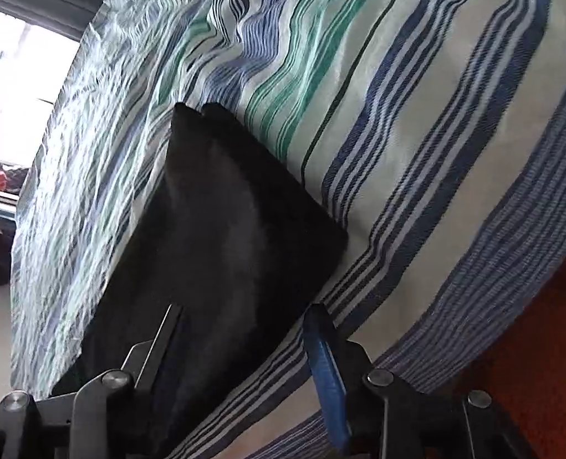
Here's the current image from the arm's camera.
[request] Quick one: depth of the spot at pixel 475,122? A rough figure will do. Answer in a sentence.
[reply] It's 9 centimetres away.
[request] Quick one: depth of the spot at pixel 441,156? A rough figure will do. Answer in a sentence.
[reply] It's 10 centimetres away.
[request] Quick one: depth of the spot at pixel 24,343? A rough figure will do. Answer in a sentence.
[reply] It's 78 centimetres away.
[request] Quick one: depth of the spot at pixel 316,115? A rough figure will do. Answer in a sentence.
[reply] It's 14 centimetres away.
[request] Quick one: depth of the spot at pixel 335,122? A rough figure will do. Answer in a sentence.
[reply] It's 13 centimetres away.
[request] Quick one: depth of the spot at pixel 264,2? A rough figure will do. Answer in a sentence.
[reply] It's 20 centimetres away.
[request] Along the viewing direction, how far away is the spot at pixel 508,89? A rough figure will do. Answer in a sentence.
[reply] That's 8 centimetres.
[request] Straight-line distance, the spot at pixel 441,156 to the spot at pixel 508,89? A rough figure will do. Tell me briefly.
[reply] Around 3 centimetres, point to point.
